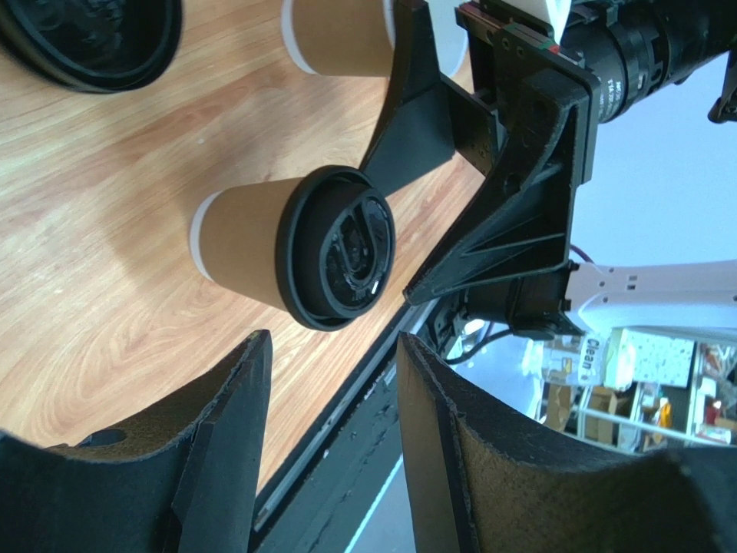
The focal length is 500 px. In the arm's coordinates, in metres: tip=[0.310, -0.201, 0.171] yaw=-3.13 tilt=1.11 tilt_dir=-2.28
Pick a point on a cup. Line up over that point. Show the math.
Cup: at (289, 236)
Going straight down, the gripper lands at: (73, 288)
Offset right in the image ≈ 0.063 m
Offset up in the image ≈ 0.027 m
Image right, in the arm's axes = (cos(yaw), sin(yaw)) = (cos(-3.13), sin(-3.13)) = (-1.000, -0.012)
Image up, in the arm's axes = (-sin(yaw), cos(yaw)) = (0.012, -1.000)
Move = offset right * image right + offset up * image up = 0.063 * (-1.000, -0.012) + 0.027 * (0.012, -1.000) = (-0.063, -0.028) m
Goal = tip + move = (0.310, -0.201) + (-0.063, -0.028) = (0.247, -0.229) m
Distance to move = sqrt((-0.063)^2 + (-0.028)^2) = 0.069 m
Lined up to begin with (within 0.02 m)? 0.069 >= 0.02, so no
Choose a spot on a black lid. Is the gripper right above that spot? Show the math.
Black lid: at (99, 44)
Going straight down, the gripper lands at: (73, 288)
Offset right in the image ≈ 0.006 m
Offset up in the image ≈ 0.113 m
Image right, in the arm's axes = (cos(yaw), sin(yaw)) = (cos(-3.13), sin(-3.13)) = (-1.000, -0.012)
Image up, in the arm's axes = (-sin(yaw), cos(yaw)) = (0.012, -1.000)
Move = offset right * image right + offset up * image up = 0.006 * (-1.000, -0.012) + 0.113 * (0.012, -1.000) = (-0.005, -0.113) m
Goal = tip + move = (0.310, -0.201) + (-0.005, -0.113) = (0.305, -0.314) m
Distance to move = sqrt((-0.005)^2 + (-0.113)^2) = 0.113 m
Lined up (within 0.02 m)? 0.113 >= 0.02, so no
